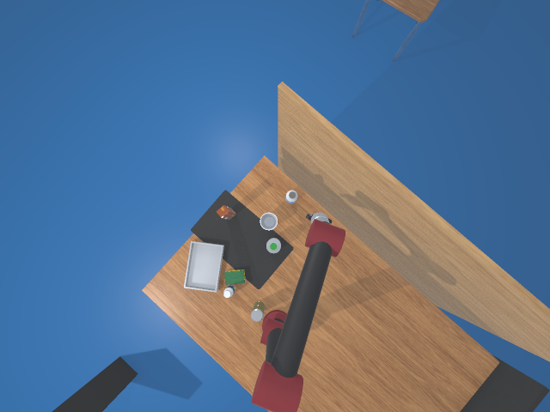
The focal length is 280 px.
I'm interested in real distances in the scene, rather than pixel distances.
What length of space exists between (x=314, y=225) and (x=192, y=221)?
4.764ft

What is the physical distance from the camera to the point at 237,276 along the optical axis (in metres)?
1.27

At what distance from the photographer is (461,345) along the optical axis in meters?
1.27

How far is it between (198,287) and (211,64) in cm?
183.2

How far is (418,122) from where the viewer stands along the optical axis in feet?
7.23

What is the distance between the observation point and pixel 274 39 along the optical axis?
2.27 meters

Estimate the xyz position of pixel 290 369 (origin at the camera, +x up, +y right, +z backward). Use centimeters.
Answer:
(-44.2, 4.1, -74.7)

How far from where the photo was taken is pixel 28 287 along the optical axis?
213.7cm

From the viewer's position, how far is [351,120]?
7.252 feet

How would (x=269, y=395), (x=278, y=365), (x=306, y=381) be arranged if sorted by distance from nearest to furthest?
(x=269, y=395)
(x=278, y=365)
(x=306, y=381)

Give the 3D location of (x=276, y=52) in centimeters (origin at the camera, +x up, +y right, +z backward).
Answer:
(125.7, 1.1, -226.3)

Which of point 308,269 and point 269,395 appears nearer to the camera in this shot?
point 269,395

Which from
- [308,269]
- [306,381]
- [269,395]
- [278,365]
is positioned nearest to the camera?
[269,395]

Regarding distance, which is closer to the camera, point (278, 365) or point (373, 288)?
point (278, 365)

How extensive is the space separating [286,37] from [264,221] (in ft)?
5.75

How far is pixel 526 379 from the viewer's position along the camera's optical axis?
1.12 meters

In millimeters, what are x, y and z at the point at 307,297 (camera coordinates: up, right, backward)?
(-278, 98, -839)

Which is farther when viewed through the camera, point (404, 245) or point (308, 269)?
point (404, 245)

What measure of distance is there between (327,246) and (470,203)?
5.976 feet

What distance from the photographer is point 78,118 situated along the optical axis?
2.24m

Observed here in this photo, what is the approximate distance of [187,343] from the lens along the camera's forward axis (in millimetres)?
2089

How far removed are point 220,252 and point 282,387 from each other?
70.1cm

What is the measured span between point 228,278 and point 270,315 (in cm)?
25.4
